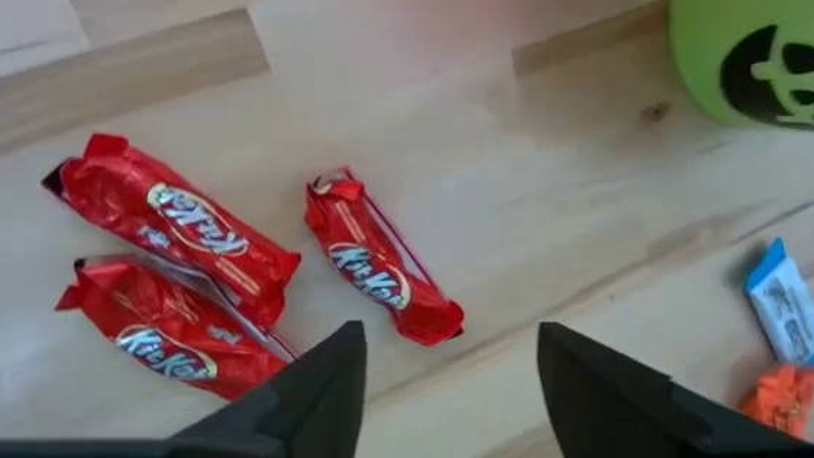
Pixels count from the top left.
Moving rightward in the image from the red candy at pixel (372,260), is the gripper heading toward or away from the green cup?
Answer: toward
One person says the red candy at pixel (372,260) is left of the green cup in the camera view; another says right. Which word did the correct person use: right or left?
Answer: left
